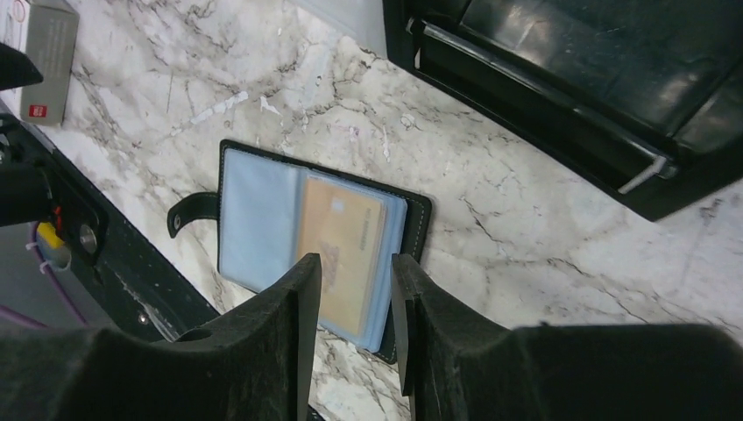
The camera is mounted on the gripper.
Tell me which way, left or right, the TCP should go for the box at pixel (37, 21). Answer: Left.
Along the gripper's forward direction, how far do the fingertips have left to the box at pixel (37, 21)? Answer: 0.237 m.
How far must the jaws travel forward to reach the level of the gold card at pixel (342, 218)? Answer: 0.056 m.
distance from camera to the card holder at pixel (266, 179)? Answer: 0.242 m.
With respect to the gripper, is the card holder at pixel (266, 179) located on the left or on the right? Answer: Left.
